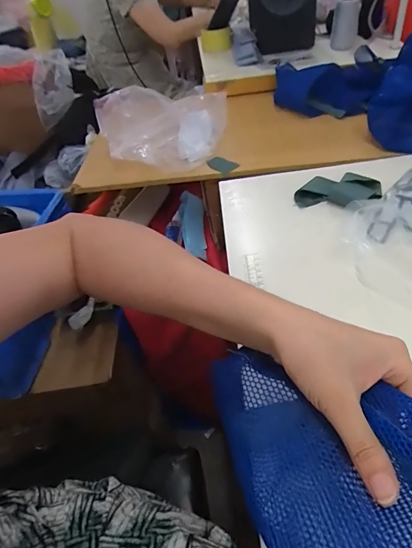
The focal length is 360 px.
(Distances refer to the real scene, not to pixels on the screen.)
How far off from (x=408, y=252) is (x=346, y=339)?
0.242 m

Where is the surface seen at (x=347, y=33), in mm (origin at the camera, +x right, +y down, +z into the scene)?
(369, -627, 853)

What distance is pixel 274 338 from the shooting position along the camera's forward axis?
0.801 ft

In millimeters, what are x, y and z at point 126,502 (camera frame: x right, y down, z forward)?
(-89, 264, 453)

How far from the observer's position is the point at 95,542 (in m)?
0.404

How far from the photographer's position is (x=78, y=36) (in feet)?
5.948

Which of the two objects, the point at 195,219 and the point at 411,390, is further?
the point at 195,219

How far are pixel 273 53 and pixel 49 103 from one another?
0.596 meters

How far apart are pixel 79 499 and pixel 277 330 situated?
0.365 metres

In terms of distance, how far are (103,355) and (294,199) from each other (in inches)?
16.01

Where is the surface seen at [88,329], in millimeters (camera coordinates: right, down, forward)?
(-204, 96, 677)

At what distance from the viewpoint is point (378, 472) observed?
0.206 metres

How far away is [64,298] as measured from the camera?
0.337 meters

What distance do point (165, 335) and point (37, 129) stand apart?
729mm

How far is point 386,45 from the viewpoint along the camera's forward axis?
33.18 inches

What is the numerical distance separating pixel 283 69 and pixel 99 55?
79.1 cm

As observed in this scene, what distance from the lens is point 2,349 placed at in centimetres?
59.0

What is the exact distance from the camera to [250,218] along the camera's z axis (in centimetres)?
51.0

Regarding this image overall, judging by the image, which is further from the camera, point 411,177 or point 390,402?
point 411,177

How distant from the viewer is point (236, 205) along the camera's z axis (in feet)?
1.755

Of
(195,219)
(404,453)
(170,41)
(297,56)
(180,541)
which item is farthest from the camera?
(170,41)

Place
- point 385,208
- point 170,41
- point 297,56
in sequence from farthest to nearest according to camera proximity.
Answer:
point 170,41 > point 297,56 > point 385,208
